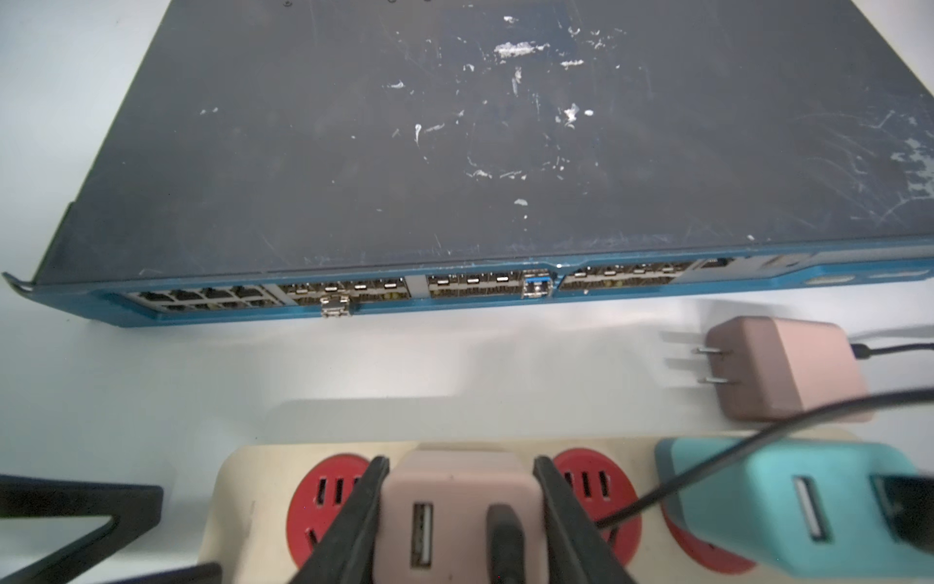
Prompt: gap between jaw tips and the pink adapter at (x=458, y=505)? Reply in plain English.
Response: From the fingertips, the distance to the pink adapter at (x=458, y=505) comes to 1.9 cm.

